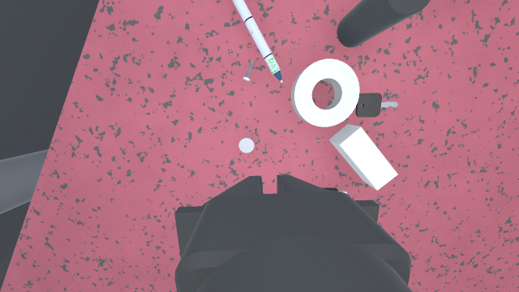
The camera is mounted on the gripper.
What planar nudge makes the fingers point straight at the bolt? Roughly is fine. The horizontal and vertical correction to target the bolt is 1 inch to the left and 3 inches up.
How far should the end effector advance along its axis to be level with the bolt? Roughly is fine. To be level with the bolt, the gripper must still advance 4 inches.
What is the two-direction offset between the gripper axis and the key? Roughly is fine. You point straight at the key after moving 5 inches to the right and 2 inches up.
If the gripper were to line up with the coin, would it shift left or right? To center on the coin, the arm must translate left.
What distance is the coin from the camera at? Roughly is fine. The image puts the coin at a depth of 9 inches.
The pen — how far ahead of the fingertips along the approach axis? Roughly is fine. The axial distance from the jaws to the pen is 4 inches.
From where the fingers are now, what move reaches the roll of tape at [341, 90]? Give all three directions. Roughly is fine. The gripper-frame move from the fingertips to the roll of tape is 3 inches to the right, 3 inches up and 3 inches forward.
